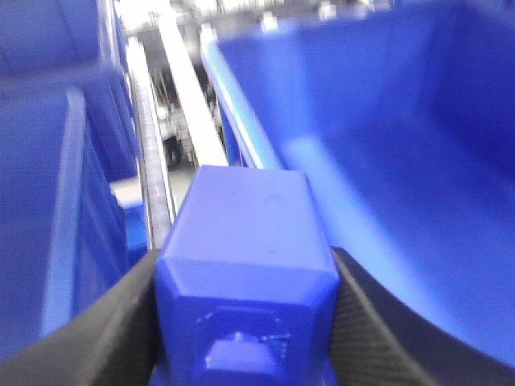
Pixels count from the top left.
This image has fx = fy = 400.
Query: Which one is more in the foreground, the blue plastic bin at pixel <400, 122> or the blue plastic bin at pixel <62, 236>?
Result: blue plastic bin at pixel <62, 236>
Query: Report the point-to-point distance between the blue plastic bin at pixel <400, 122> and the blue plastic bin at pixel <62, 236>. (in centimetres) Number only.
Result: 49.3
